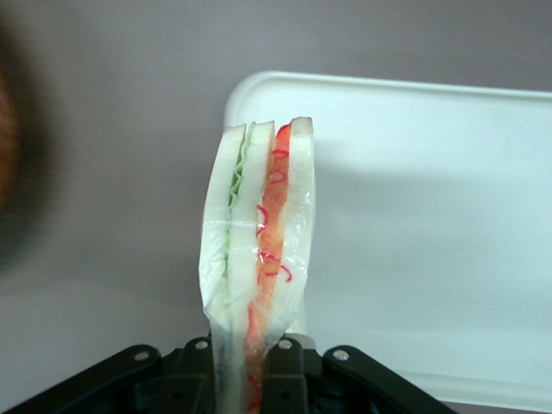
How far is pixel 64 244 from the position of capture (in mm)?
292

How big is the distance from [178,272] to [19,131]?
0.17 metres

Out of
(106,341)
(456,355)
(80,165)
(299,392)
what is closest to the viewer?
(299,392)

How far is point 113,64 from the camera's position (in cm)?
24.8

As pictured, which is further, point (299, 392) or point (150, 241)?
point (150, 241)

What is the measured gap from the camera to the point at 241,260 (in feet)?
0.45

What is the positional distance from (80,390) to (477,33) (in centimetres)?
28.9

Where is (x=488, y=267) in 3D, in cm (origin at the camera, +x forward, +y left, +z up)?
(27.3, -17.3, -4.6)

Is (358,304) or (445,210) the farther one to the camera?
(358,304)

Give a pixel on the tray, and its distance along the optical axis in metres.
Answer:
(431,233), 0.268 metres

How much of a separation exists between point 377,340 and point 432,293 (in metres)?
0.06

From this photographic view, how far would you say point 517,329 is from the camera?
28.8 centimetres

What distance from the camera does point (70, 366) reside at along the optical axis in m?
0.33

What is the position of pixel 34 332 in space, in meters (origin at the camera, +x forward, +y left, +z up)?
(0.322, 0.236, -0.117)

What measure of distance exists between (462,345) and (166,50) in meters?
0.35

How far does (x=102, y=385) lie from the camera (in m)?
0.09

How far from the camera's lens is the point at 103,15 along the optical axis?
23.9cm

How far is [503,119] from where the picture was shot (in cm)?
24.0

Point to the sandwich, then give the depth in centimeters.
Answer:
(260,250), 13.8 centimeters
